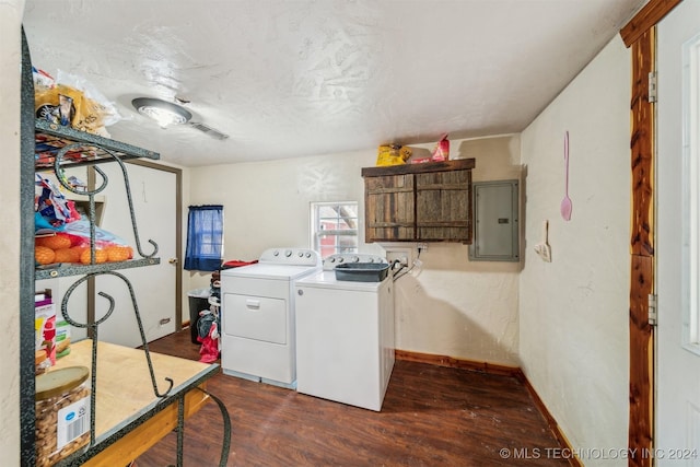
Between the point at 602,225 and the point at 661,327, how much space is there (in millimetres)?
514

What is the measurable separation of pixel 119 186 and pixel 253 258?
1.58 meters

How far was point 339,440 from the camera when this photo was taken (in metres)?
1.70

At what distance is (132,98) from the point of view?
1650 millimetres

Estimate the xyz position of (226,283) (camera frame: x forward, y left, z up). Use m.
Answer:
(2.44, 1.17, -0.48)

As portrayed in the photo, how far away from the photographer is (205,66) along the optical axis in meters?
1.33

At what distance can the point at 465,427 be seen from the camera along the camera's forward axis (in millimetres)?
1798

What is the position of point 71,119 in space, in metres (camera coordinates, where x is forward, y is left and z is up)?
(0.58, 0.63, 0.26)

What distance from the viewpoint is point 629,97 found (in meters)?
1.09

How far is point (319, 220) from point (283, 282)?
103 cm

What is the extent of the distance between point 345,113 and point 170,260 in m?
2.94

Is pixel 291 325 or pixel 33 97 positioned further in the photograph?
pixel 291 325

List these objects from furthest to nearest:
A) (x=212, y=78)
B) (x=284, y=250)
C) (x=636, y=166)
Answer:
(x=284, y=250), (x=212, y=78), (x=636, y=166)

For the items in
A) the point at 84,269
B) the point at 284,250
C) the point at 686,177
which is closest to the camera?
the point at 84,269

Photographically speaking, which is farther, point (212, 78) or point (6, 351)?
point (212, 78)

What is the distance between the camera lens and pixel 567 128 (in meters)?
1.57

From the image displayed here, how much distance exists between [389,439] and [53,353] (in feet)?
5.88

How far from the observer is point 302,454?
1.60 meters

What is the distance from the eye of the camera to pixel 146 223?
3.01 metres

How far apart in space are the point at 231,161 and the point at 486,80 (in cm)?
288

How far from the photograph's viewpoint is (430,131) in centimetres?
228

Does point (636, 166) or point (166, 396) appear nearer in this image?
point (166, 396)

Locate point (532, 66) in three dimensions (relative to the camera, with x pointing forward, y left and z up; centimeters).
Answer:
(137, -97, 89)
